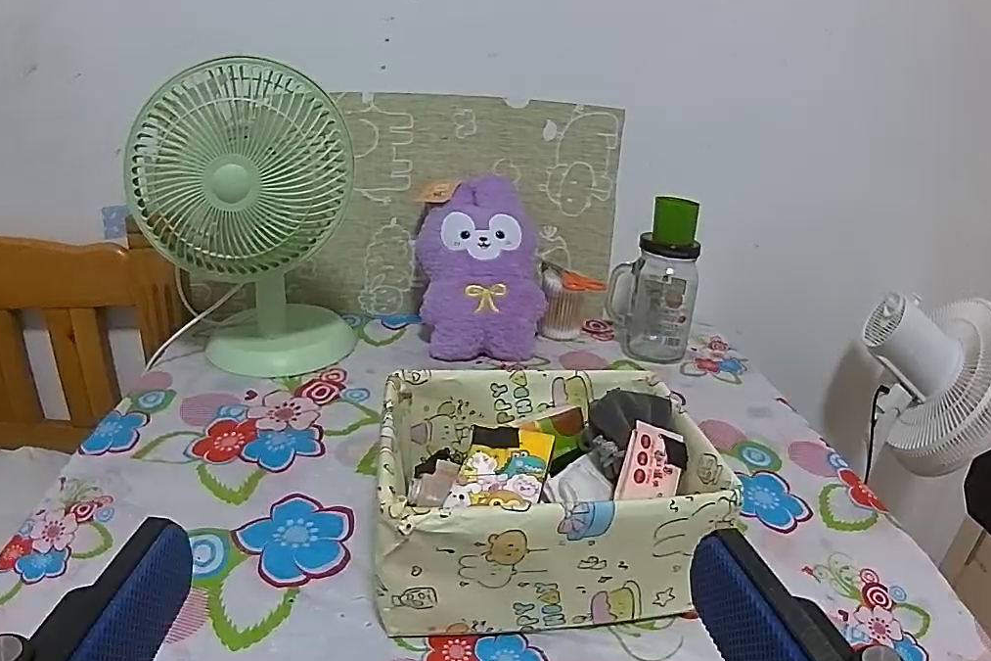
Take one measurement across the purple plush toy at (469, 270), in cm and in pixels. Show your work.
Actual size ≈ 13.0 cm
Edge pixels: (423, 273), (536, 266)
Size in the image = sqrt((536 - 423)^2 + (273 - 266)^2) = 113 px
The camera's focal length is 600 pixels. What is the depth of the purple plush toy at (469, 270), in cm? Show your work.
Distance = focal length * actual size / size in the image = 600 * 13.0 / 113 = 69.0 cm
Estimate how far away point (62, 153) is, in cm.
68.2
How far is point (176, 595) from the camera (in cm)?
10.1
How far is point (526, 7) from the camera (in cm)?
64.9
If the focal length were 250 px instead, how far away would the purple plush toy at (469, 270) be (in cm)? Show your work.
Distance = focal length * actual size / size in the image = 250 * 13.0 / 113 = 28.8 cm
